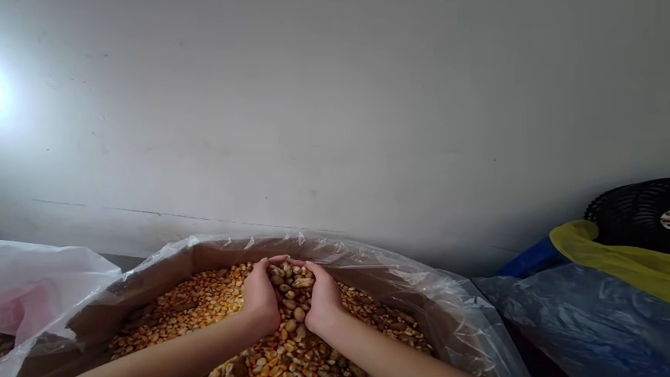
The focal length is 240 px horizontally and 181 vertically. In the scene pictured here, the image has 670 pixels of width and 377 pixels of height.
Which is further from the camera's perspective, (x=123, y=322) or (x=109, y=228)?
(x=109, y=228)

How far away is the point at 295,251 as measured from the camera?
422mm

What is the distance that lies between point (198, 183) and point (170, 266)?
17.9cm

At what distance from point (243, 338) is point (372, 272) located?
0.819 feet

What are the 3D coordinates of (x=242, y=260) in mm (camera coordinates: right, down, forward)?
(-168, 172, 399)

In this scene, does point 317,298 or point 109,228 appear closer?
point 317,298

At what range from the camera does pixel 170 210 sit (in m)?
0.404

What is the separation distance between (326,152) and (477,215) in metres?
0.307

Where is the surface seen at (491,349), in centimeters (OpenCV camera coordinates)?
(16.8, 23.5, 27.8)

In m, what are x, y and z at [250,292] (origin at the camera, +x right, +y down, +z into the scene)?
(-0.098, 0.163, 0.254)

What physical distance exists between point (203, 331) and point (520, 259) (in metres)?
0.509

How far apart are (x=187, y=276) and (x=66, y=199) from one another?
1.014ft

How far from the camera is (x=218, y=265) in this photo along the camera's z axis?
38.4cm

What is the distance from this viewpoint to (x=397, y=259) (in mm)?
402

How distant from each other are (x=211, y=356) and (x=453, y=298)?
0.315 metres

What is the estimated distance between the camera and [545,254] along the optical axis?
0.441m

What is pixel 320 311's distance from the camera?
25.5cm

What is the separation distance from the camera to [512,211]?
0.494 m

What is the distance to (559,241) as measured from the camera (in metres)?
0.364

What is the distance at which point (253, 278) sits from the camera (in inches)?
10.55
